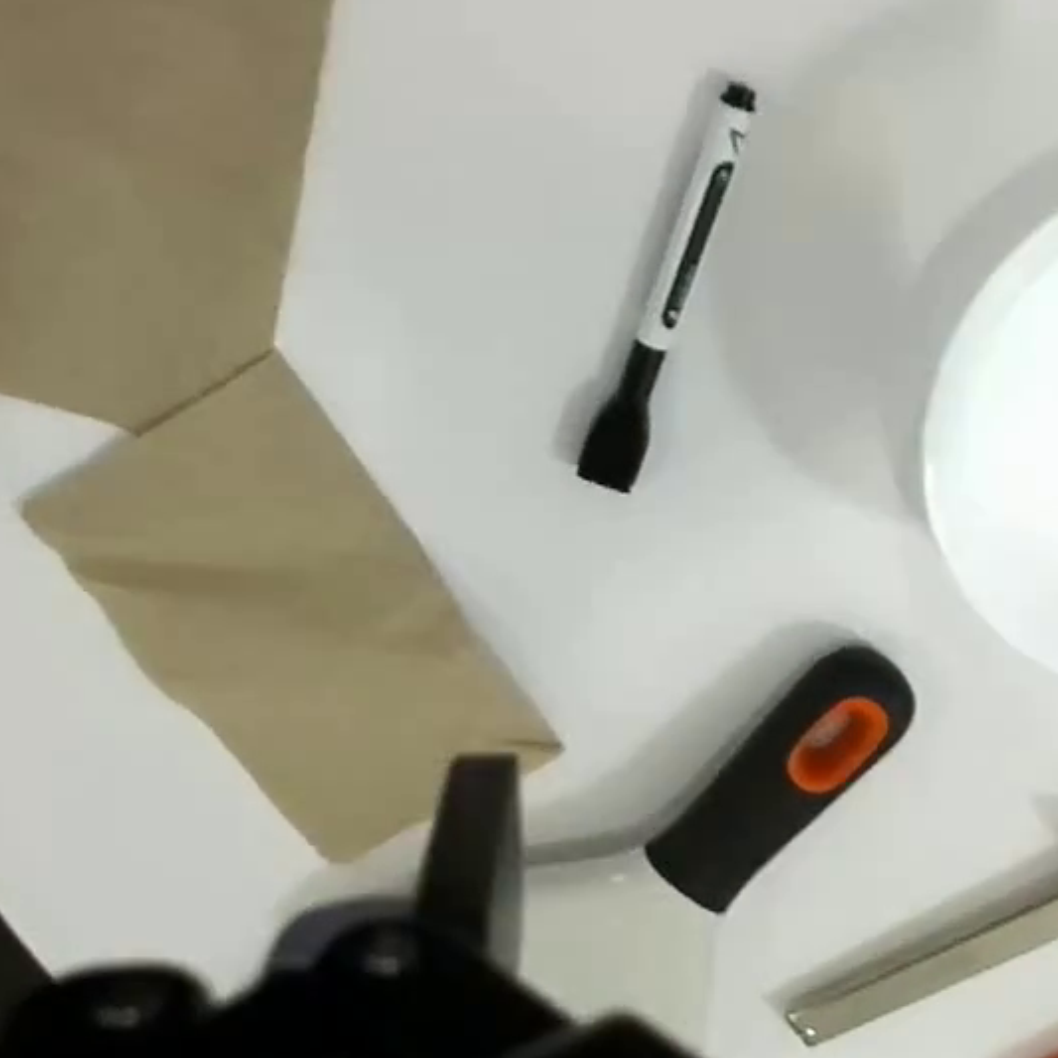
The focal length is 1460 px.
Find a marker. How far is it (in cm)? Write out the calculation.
Position in the image: (618, 437)
Opposite edges: (601, 483), (749, 89)
Span in pixels = sqrt((749 - 601)^2 + (483 - 89)^2) = 421 px
Actual span: about 11.8 cm
Distance from the camera = focal length * actual span / span in pixels = 1460 * 11.8 / 421 = 40.9 cm
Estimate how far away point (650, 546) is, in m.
0.46
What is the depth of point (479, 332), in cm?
42.7
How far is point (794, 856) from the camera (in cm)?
51.1
